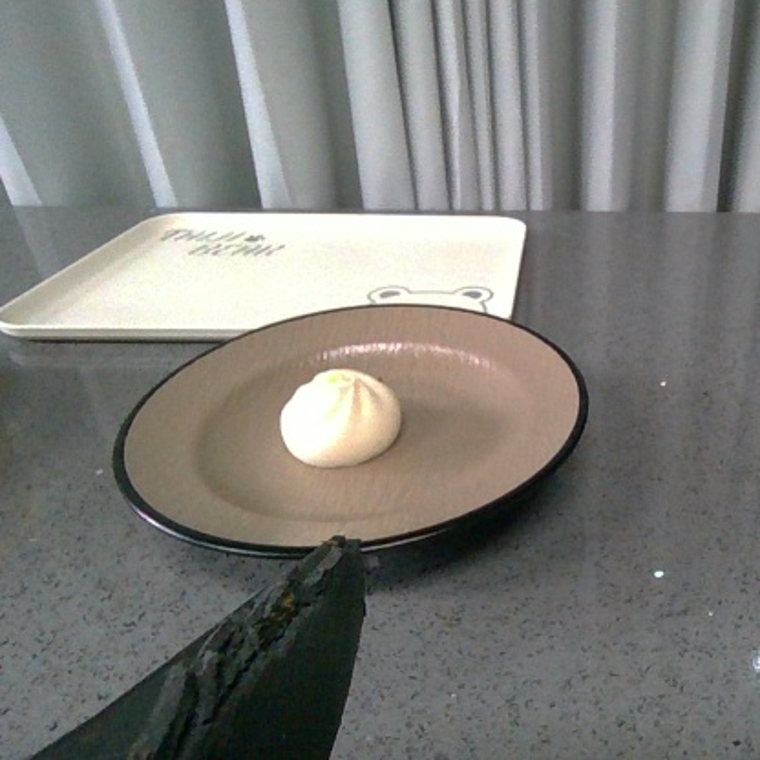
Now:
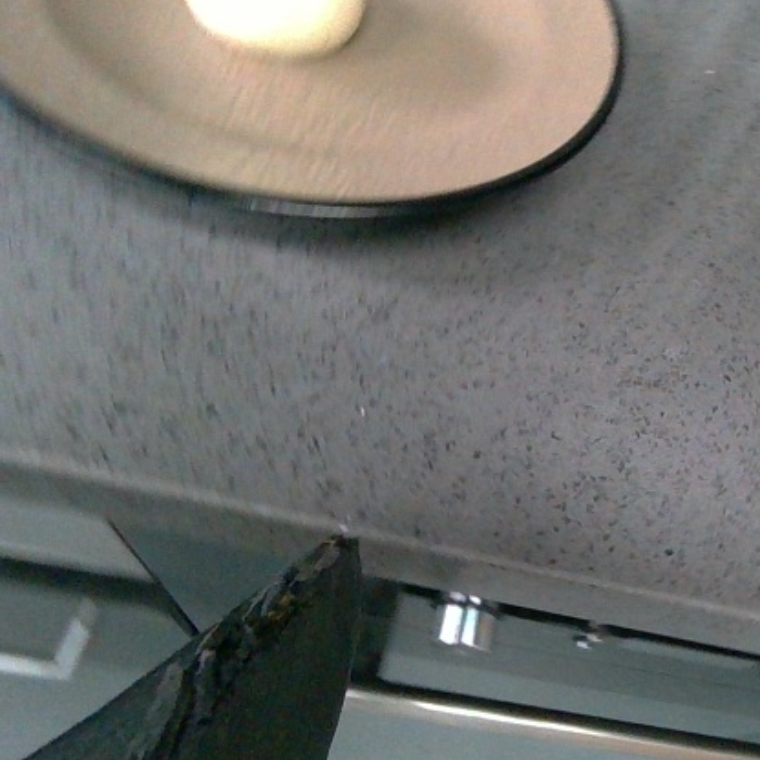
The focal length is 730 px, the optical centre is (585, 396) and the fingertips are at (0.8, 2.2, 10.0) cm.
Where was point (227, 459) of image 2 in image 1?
[355, 759]
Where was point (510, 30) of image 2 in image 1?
[503, 399]
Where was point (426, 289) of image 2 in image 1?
[484, 592]
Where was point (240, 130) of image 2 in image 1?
[332, 515]
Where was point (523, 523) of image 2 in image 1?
[603, 749]
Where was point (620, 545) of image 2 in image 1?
[691, 747]
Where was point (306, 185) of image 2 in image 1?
[381, 532]
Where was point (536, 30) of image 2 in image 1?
[520, 393]
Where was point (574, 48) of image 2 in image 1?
[549, 393]
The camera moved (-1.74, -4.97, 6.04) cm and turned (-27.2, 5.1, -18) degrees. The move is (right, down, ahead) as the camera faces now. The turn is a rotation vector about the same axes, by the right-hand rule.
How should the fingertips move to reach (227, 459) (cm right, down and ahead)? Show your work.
In image 1: (355, 759)
Lens distortion: small
Without the rotation = (355, 759) rotated by (27.2, -5.1, 18) degrees = (261, 305)
Parallax in y = 305 − 459 = -154 px
Pixels from centre = 305 − 396 = -91 px
Depth = (focal length × move down − pixels from centre × move ahead) / parallax = (730 × (-4.97) − (-91) × 6.04) / (-154) = (-3628.1 − (-549.64)) / (-154) = -3078.46 / (-154) = 20.0 cm
Right of the camera = (x − centre x) × depth / focal length = (227 − 585) × 20.0 / 730 = -9.8 cm
Down from the camera = (y − centre y) × depth / focal length = (459 − 396) × 20.0 / 730 = 1.7 cm
From the fingertips = (right, down, depth) − fingertips = (-9.8, 1.7, 20.0) − (0.8, 2.2, 10.0) = (-10.6, -0.5, 10.0) cm
If I closed now, would that point be between the fingertips? no
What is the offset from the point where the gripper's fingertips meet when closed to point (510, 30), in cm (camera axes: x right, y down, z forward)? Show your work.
In image 1: (503, 399)
Lens distortion: too large to triangulate
Depth ≈ 29.0 cm
Right of the camera ≈ -3.0 cm
Down from the camera ≈ -14.7 cm
From the fingertips = (right, down, depth) − fingertips = (-3.0, -14.7, 29.0) − (0.8, 2.2, 10.0) = (-3.8, -16.9, 19.0) cm
If I closed now, would that point be between the fingertips? no
